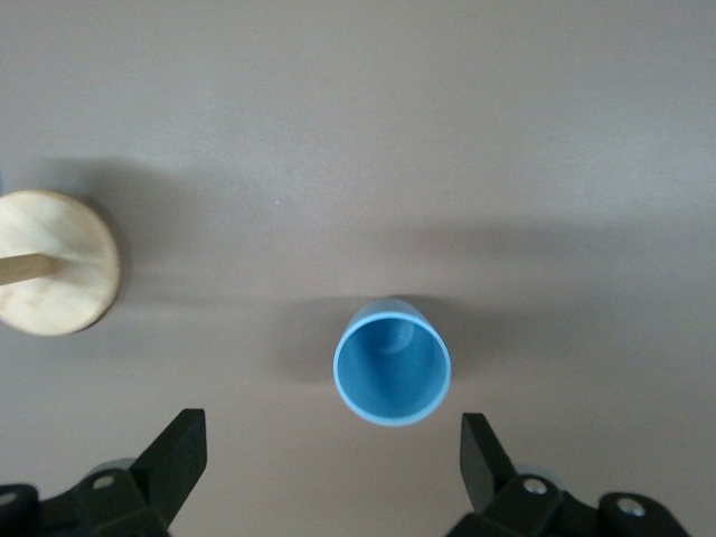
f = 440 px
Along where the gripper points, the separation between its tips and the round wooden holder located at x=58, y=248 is 0.216 metres.
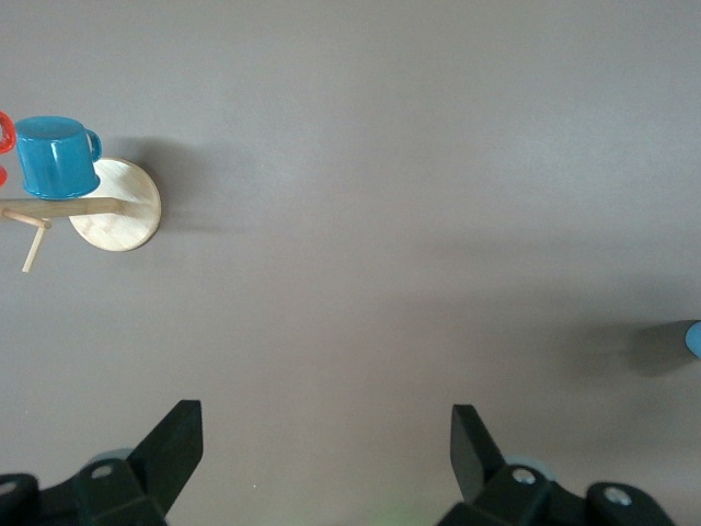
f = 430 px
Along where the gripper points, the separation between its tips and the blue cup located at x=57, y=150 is 0.287 metres.
